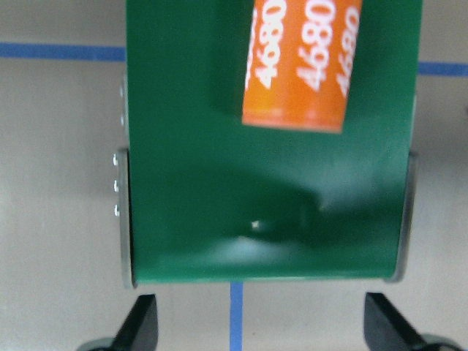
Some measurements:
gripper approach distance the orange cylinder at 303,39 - 0.9 centimeters
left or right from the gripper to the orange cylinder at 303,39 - right
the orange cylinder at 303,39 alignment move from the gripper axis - 1.8 centimeters right / 12.0 centimeters up
